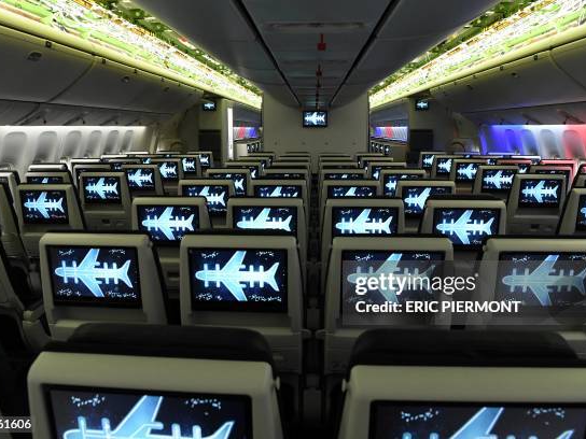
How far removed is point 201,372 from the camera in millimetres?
1315

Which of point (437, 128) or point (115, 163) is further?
point (437, 128)

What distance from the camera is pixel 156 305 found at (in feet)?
11.3

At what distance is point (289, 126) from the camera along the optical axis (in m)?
21.4

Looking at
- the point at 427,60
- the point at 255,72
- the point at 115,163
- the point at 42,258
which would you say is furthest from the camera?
the point at 427,60

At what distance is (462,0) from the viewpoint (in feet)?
13.2

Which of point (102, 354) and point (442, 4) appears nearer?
point (102, 354)

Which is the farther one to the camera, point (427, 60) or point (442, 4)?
point (427, 60)

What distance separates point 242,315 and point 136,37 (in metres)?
10.6

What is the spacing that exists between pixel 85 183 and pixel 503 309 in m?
6.78

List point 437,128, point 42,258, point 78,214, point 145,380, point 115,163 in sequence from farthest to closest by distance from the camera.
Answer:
point 437,128 → point 115,163 → point 78,214 → point 42,258 → point 145,380

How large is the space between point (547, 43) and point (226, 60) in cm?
585

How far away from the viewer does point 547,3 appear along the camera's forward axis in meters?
9.48

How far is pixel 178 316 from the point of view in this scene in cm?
499

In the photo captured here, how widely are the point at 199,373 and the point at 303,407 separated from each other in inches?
79.9

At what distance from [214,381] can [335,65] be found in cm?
764

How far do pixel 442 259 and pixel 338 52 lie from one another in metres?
4.47

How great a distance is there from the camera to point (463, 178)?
12.0 m

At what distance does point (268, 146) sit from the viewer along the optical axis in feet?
71.0

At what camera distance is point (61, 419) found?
4.68 feet

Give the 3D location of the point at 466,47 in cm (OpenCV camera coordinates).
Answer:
(495, -489, 1499)

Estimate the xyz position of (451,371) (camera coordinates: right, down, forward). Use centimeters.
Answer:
(39, 37, 129)

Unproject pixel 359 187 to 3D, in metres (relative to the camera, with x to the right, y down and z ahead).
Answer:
(0.89, -0.43, 7.09)
